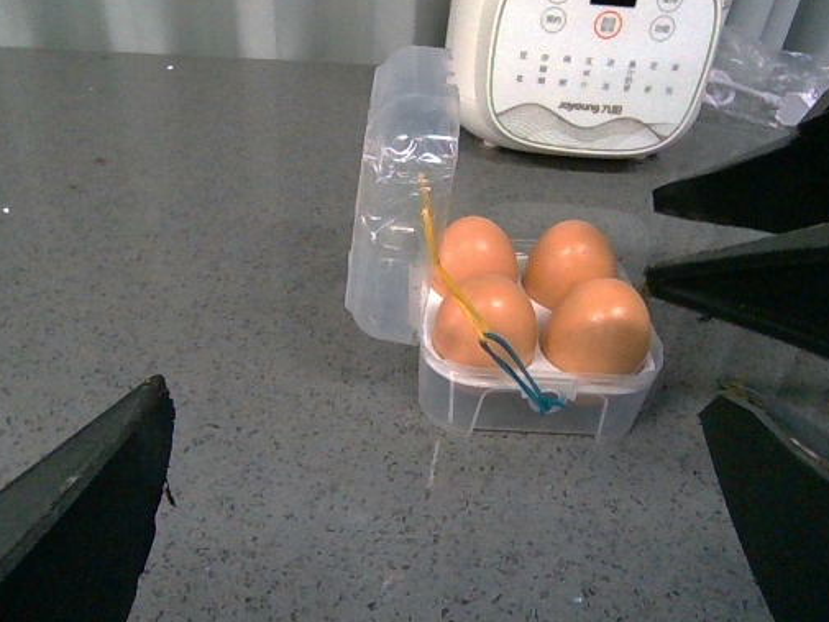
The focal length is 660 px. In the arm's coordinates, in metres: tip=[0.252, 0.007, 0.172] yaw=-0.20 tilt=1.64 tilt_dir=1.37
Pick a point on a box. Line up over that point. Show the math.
Box: at (493, 404)
Where the gripper would land: below the image
Error right in the image ≈ 0.040 m
Error up in the image ≈ 0.133 m
Image right, in the arm's axes = (cos(yaw), sin(yaw)) = (cos(-0.20), sin(-0.20)) = (0.980, -0.199)
Image up, in the arm's axes = (-sin(yaw), cos(yaw)) = (0.199, 0.980)
Move = error right × image right + error up × image up = 0.040 × (0.980, -0.199) + 0.133 × (0.199, 0.980) = (0.066, 0.122) m
New position = tip + move = (0.252, 0.007) + (0.066, 0.122) = (0.318, 0.129) m
Distance to move = √(0.066² + 0.122²) = 0.139 m
Lined up before moving (within 0.02 m)? 0.139 ≥ 0.02, so no
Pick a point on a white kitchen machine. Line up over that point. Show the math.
White kitchen machine: at (603, 25)
Where the gripper would land: below the image
Error right in the image ≈ 0.147 m
Error up in the image ≈ 0.393 m
Image right, in the arm's axes = (cos(yaw), sin(yaw)) = (cos(-0.20), sin(-0.20)) = (0.980, -0.199)
Image up, in the arm's axes = (-sin(yaw), cos(yaw)) = (0.199, 0.980)
Move = error right × image right + error up × image up = 0.147 × (0.980, -0.199) + 0.393 × (0.199, 0.980) = (0.222, 0.356) m
New position = tip + move = (0.252, 0.007) + (0.222, 0.356) = (0.474, 0.363) m
Distance to move = √(0.222² + 0.356²) = 0.420 m
Lined up before moving (within 0.02 m)? 0.420 ≥ 0.02, so no
